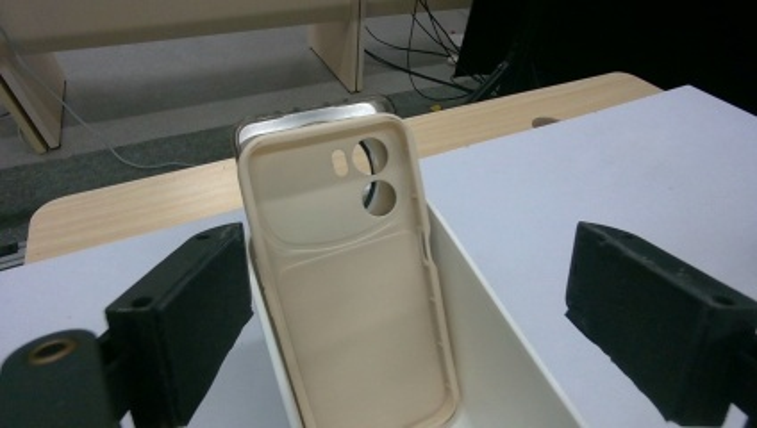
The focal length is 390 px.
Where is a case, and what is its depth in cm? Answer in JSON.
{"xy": [334, 200], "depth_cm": 18.4}
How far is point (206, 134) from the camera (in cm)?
153.0
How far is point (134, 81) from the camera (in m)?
1.791
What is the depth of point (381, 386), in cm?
20.3
